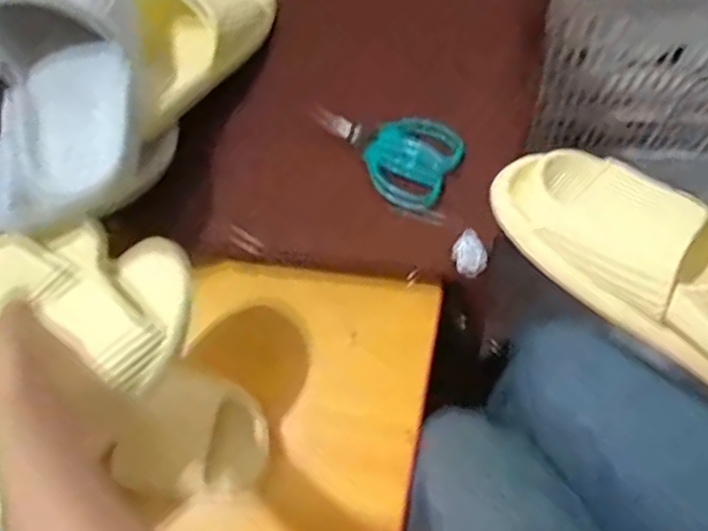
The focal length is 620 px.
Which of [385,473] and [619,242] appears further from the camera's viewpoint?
[385,473]

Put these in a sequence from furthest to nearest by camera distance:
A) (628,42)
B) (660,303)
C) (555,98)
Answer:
(555,98) > (628,42) > (660,303)

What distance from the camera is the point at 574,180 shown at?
0.38m

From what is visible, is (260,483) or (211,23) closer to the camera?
(260,483)

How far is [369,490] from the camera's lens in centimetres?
55.7

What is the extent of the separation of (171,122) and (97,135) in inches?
2.78

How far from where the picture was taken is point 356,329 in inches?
23.76

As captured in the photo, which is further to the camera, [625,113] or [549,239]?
[625,113]

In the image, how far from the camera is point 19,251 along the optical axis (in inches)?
23.66

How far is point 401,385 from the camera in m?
0.58

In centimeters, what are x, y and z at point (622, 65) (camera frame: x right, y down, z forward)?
(42.7, -31.4, 97.5)

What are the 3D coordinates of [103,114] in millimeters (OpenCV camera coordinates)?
(-208, -125, 548)

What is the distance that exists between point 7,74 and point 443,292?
0.43 metres

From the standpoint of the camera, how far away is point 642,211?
0.37m

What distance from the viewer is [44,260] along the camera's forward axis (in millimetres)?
603

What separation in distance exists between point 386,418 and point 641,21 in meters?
0.70

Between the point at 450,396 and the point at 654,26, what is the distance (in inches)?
25.82

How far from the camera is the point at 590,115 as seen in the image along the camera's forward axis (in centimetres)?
110.3

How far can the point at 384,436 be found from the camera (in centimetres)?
56.6

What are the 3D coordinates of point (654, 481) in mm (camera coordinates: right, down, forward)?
(240, 173, 468)

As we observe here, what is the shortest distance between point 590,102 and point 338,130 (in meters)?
0.63

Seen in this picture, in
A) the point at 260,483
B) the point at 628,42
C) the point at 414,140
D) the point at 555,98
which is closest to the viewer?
the point at 260,483

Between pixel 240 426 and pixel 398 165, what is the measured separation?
28.5 centimetres
